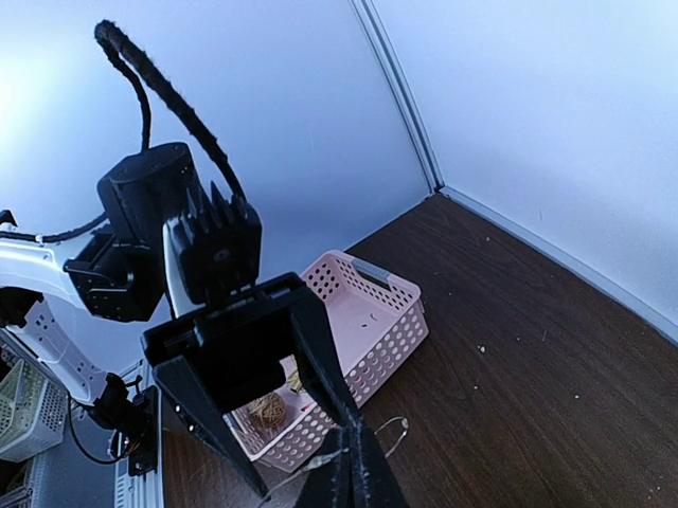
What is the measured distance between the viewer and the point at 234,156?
24.49 inches

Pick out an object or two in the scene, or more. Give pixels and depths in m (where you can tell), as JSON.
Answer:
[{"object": "pink basket", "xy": [408, 318], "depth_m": 0.431}, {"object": "thin light wire", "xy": [405, 423]}]

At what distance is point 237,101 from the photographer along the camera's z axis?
58.1 cm

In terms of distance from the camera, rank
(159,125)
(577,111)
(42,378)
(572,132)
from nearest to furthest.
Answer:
(577,111) → (572,132) → (159,125) → (42,378)

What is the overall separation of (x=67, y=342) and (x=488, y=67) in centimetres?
72.5

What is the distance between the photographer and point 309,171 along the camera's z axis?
68.8 cm

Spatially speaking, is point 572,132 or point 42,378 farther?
point 42,378

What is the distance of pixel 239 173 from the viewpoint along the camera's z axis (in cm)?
63.8

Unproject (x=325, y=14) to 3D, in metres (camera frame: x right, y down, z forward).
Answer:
(-0.033, -0.435, 0.561)

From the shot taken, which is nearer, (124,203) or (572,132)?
(124,203)

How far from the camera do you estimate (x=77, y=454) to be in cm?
55.8

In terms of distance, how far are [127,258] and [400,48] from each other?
58.5cm

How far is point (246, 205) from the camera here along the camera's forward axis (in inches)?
5.22

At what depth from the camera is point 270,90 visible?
59.3cm

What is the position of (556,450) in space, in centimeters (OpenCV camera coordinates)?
(22.0, 20.5, 28.7)

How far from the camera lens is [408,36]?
0.54 m

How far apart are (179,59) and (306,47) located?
228mm

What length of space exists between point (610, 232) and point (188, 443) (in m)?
0.70
